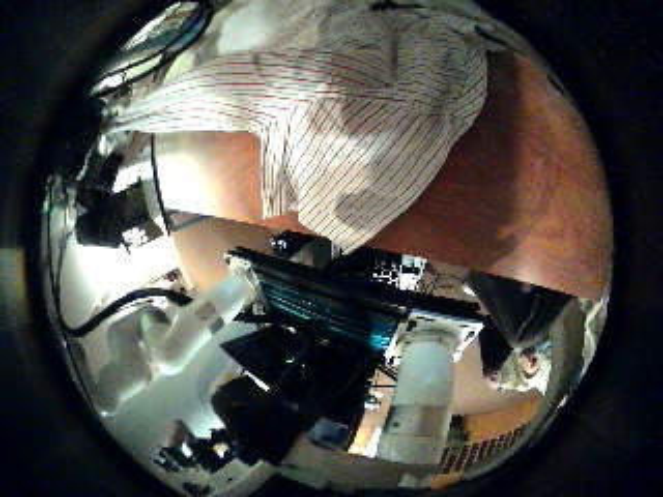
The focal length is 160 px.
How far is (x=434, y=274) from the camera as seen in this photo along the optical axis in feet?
2.717

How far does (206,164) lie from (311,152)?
0.771ft

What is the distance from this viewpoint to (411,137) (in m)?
0.082

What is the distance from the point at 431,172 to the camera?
0.090 m

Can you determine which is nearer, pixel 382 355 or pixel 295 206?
pixel 295 206

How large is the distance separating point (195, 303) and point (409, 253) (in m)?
0.421

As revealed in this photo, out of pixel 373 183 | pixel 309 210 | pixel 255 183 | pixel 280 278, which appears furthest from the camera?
pixel 280 278

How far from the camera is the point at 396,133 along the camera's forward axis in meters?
0.084

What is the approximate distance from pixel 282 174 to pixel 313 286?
0.717ft

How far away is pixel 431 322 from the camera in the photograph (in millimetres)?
198

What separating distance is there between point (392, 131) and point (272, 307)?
46.4cm

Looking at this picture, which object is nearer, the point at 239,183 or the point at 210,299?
the point at 239,183

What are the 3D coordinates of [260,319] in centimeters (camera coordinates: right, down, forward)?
(-19.9, 22.3, 41.5)

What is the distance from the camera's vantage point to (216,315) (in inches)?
11.43

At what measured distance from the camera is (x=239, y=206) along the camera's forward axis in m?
0.210

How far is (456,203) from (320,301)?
277 mm

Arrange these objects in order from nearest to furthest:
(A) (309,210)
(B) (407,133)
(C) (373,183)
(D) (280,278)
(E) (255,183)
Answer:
(B) (407,133)
(C) (373,183)
(A) (309,210)
(E) (255,183)
(D) (280,278)

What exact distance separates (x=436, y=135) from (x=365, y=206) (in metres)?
0.075

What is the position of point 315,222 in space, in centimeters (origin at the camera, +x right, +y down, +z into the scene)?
(-1.1, -2.2, 15.0)

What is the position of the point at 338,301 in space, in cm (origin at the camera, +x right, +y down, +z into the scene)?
(2.2, 10.5, 28.0)

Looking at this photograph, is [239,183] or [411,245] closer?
[411,245]

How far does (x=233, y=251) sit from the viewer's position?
403 millimetres

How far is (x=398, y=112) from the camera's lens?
2.96 inches
